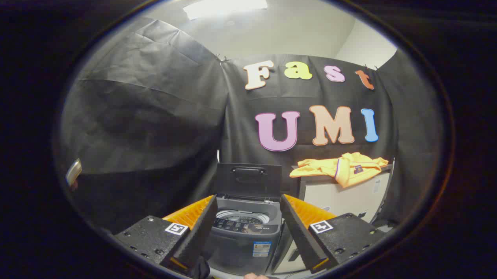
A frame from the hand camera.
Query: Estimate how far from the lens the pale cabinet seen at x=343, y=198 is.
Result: ~0.262 meters
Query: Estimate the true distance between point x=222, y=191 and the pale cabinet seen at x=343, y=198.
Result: ~0.589 meters
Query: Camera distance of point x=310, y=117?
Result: ~0.771 meters
